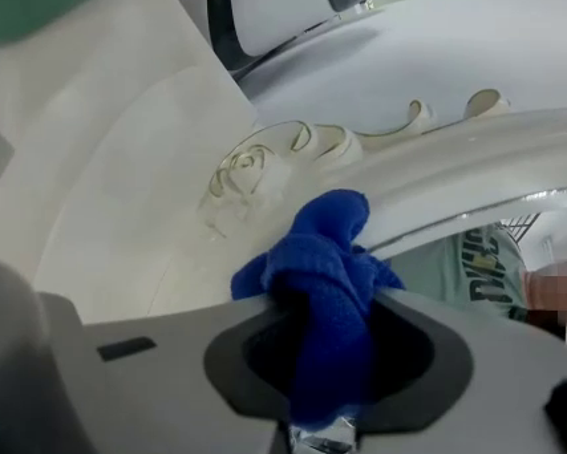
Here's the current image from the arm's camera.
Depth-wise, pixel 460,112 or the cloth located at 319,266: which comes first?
The cloth located at 319,266 is in front.
